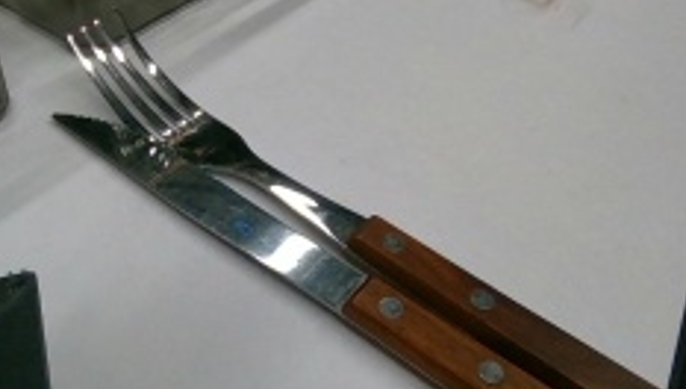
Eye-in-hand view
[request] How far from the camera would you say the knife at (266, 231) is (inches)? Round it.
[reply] 7in
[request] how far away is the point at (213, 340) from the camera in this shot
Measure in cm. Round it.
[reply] 15cm
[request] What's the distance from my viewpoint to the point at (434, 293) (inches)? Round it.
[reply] 6in
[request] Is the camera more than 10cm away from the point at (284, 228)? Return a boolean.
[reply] True
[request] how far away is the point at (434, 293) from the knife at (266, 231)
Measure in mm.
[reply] 47mm
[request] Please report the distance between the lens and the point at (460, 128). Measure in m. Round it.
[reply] 0.23m
